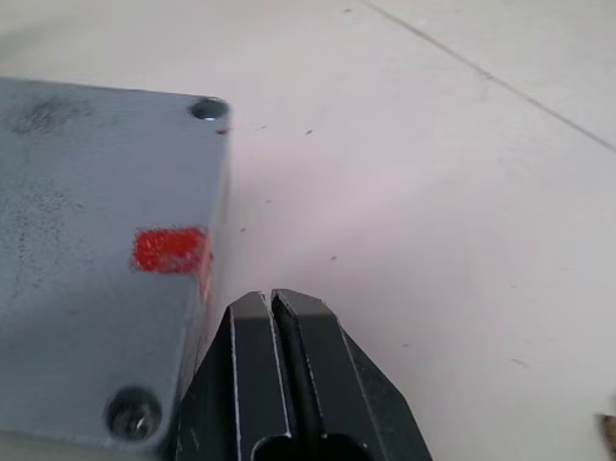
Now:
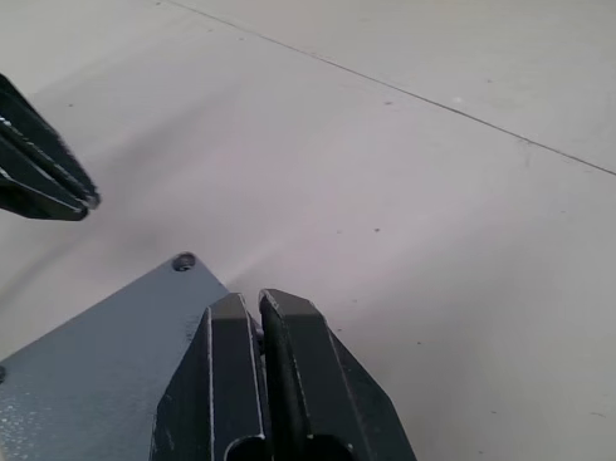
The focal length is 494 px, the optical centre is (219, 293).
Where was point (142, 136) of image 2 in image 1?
out of view
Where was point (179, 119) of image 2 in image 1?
out of view
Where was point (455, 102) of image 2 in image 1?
[419, 24]
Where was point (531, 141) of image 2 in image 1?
[490, 76]
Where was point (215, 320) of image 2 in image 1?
on the gripper
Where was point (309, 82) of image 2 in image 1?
out of view
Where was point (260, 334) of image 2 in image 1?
on the gripper
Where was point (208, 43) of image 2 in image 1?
out of view
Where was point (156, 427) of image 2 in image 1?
on the gripper
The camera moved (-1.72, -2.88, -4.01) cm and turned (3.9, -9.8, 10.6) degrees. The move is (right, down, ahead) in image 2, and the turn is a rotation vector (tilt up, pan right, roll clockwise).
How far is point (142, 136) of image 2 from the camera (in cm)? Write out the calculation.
In image 1: out of view, so can't triangulate
Estimated depth ≈ 30.9 cm
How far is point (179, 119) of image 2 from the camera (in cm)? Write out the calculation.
In image 1: out of view, so can't triangulate
Estimated depth ≈ 31.5 cm
